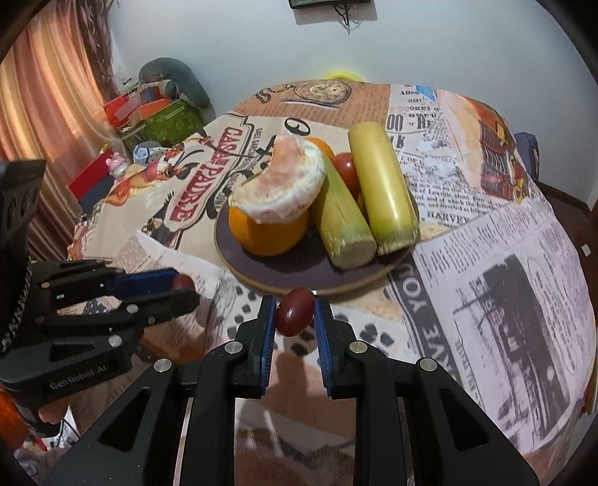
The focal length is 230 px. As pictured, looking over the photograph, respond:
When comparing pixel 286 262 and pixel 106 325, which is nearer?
pixel 106 325

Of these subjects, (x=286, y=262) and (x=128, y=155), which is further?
(x=128, y=155)

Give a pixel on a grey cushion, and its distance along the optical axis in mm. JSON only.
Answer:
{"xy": [190, 82], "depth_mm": 1089}

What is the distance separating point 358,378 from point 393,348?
8.7cm

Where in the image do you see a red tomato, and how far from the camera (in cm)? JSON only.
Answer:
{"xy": [346, 168], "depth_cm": 20.3}

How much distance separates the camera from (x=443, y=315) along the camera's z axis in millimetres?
141

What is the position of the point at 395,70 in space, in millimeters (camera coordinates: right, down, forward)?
(520, -897, 827)

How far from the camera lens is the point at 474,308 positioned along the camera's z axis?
0.134 meters

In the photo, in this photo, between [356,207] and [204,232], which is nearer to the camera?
[356,207]

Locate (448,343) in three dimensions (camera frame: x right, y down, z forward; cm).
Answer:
(11.1, 6.8, 12.7)

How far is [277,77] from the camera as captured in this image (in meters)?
1.061

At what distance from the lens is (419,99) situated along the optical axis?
35.1cm

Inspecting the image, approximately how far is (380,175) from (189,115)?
5.254 feet

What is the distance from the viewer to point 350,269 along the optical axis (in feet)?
0.543

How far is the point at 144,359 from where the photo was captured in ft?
0.486

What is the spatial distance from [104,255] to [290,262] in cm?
31.4

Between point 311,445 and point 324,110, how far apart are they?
0.495 metres

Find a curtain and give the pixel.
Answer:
(45, 97)

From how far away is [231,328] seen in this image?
0.164 metres

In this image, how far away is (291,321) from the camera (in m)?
0.111
